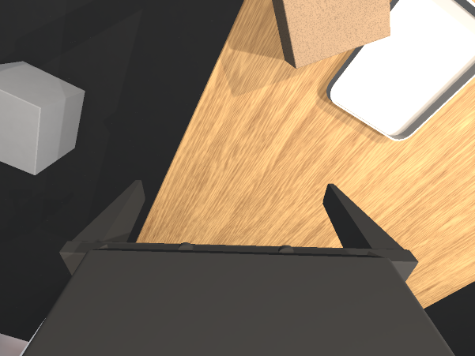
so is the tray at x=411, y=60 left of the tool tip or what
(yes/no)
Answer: No.
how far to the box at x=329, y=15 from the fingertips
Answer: 257 millimetres.
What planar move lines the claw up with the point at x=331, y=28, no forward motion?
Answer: 114 millimetres right; 73 millimetres up.
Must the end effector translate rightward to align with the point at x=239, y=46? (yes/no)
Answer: Yes.
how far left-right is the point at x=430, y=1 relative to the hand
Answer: 273 millimetres right.
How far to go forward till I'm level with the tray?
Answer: 301 millimetres.
